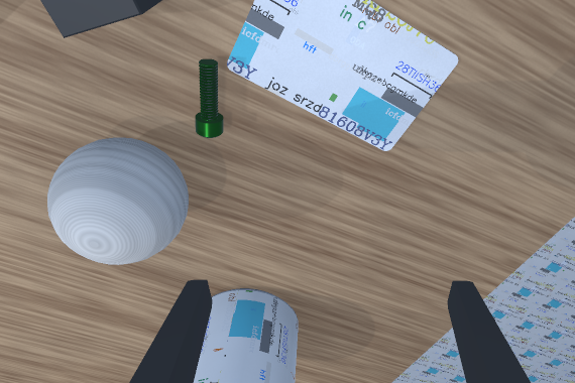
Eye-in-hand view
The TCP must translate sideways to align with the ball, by eight centimetres to the left.
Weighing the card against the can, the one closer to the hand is the card.
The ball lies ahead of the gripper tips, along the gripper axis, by five centimetres.
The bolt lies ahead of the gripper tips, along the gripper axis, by nine centimetres.
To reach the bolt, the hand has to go left.
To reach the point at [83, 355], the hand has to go left.
